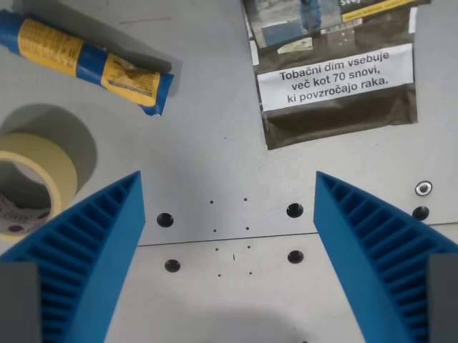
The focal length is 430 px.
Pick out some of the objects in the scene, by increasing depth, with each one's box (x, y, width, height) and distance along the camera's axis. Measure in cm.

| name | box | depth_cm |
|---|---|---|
| blue and yellow tube | [0, 10, 173, 106] | 35.8 |
| beige masking tape roll | [0, 133, 77, 108] | 40.1 |
| brown tobacco pouch | [255, 9, 162, 140] | 40.2 |

